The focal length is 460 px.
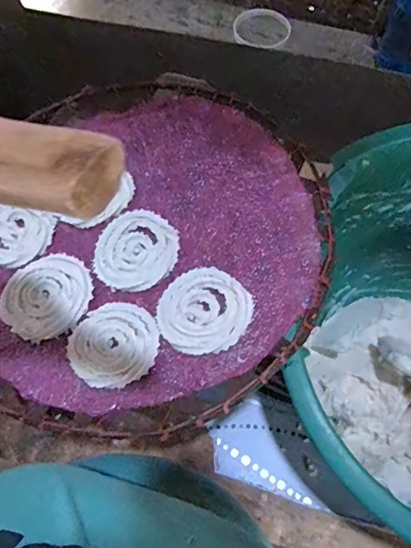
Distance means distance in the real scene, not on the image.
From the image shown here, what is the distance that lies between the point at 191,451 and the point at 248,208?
312 mm

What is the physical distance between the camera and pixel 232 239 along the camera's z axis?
457 millimetres

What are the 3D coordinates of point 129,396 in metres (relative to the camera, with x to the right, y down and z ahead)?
(-0.064, 0.104, 0.395)

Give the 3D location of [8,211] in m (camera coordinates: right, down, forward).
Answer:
(-0.197, -0.063, 0.483)

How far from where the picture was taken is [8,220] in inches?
19.00

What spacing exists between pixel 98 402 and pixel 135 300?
0.317 feet

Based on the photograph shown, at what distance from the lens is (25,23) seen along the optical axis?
603 millimetres

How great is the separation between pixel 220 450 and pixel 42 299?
0.290 m

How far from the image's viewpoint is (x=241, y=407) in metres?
0.593

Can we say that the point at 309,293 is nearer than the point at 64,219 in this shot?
Yes

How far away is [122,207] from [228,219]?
0.108m

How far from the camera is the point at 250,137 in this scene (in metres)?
0.507

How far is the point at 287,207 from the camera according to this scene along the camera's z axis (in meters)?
0.463

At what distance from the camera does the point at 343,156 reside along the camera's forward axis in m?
0.506

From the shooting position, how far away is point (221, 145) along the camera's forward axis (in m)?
0.506

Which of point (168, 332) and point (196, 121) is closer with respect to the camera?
point (168, 332)

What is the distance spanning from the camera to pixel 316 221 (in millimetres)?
449

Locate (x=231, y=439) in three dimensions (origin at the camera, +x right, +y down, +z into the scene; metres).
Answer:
(0.033, 0.208, 0.578)

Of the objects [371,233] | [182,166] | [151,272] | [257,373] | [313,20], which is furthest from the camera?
[313,20]

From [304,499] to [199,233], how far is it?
341 mm

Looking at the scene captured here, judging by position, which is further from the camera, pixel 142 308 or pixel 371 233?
pixel 371 233

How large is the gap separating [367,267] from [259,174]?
25.5cm

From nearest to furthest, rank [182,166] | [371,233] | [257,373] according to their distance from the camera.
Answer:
[257,373] → [182,166] → [371,233]
